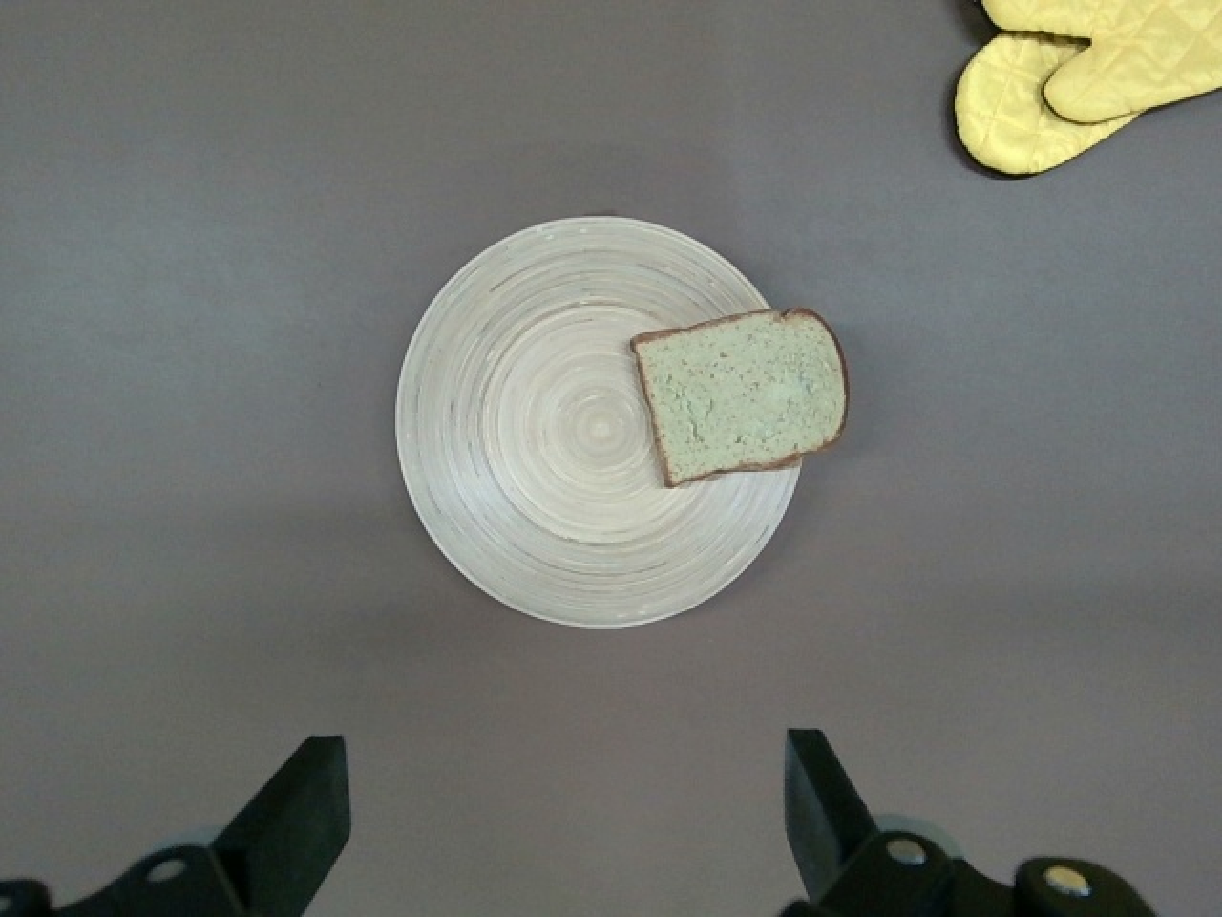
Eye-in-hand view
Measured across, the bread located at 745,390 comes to 5.5 inches.
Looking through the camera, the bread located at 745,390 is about 20.6 inches away.
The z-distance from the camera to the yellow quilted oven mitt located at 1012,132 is 20.6 inches.
